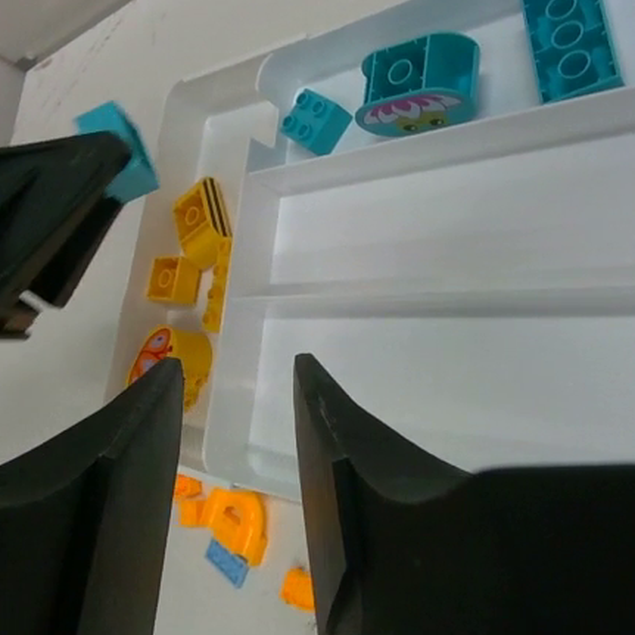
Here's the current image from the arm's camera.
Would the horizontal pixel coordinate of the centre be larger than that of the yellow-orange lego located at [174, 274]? yes
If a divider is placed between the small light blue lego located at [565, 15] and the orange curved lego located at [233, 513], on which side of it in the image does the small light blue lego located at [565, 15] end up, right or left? right
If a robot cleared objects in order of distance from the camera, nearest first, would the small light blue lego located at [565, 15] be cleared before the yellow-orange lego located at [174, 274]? yes
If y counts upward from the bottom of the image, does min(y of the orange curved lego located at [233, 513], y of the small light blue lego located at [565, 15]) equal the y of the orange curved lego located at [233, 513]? yes
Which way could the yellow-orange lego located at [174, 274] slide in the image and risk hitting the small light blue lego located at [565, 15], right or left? right
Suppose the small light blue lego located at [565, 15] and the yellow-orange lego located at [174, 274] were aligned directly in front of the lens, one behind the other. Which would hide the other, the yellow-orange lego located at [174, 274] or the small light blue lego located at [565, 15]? the small light blue lego
